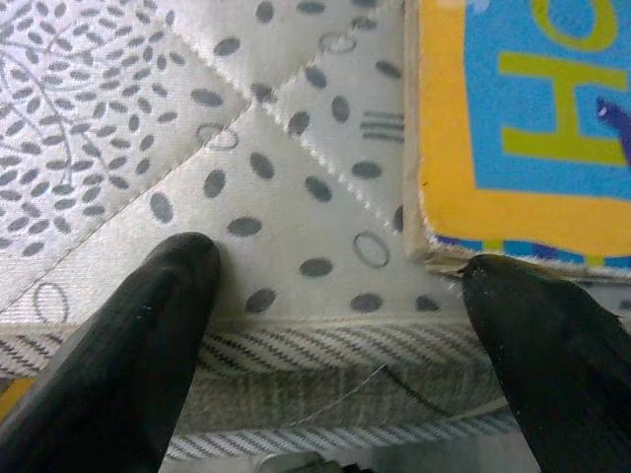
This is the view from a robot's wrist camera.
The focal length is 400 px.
What's the depth to the book located at (524, 117)? Reply in plain English. -> Maybe 113 millimetres.
What's the depth to the spot at pixel (178, 187)? Reply in plain English. -> Maybe 110 millimetres.
What's the depth to the spot at pixel (36, 370)? Reply in plain English. -> Maybe 92 millimetres.
